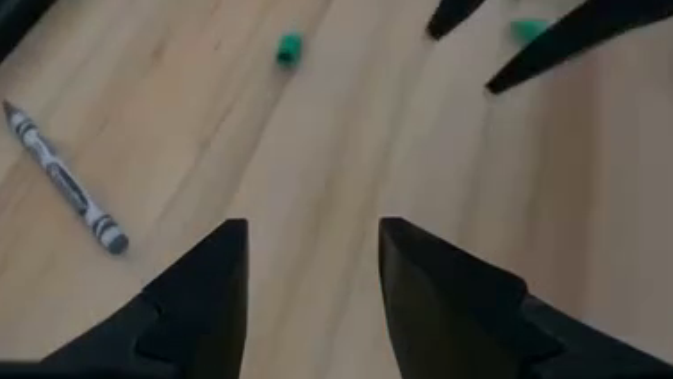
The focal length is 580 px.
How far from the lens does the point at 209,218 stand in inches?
9.19

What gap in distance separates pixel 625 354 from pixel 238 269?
0.159ft

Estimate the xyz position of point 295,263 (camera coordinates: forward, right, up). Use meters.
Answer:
(0.229, -0.017, -0.029)

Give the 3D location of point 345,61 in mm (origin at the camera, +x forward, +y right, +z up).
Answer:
(286, 4, 63)

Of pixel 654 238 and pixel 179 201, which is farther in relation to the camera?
pixel 654 238

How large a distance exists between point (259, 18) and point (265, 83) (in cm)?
4.4

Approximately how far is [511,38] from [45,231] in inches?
9.63

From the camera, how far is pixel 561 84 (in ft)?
0.97

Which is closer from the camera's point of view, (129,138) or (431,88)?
(129,138)

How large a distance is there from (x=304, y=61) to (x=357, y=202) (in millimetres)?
81

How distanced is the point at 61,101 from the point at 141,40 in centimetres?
5.1

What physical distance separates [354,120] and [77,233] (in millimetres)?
130

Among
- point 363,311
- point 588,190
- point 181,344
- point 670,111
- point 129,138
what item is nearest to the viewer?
point 181,344

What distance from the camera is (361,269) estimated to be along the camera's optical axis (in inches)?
9.16

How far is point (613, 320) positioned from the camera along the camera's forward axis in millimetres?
237

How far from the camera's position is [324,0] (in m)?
0.30

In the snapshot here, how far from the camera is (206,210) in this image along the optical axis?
23.5 cm

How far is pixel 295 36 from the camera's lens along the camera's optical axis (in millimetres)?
278

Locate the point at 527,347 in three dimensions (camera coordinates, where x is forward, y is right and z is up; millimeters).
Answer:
(64, 20, -16)

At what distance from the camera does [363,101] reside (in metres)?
0.27

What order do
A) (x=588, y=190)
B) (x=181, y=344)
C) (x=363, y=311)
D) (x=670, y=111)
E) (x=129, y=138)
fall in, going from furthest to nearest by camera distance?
(x=670, y=111), (x=588, y=190), (x=129, y=138), (x=363, y=311), (x=181, y=344)

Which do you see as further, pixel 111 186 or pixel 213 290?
pixel 111 186

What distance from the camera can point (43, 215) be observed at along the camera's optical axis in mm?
223
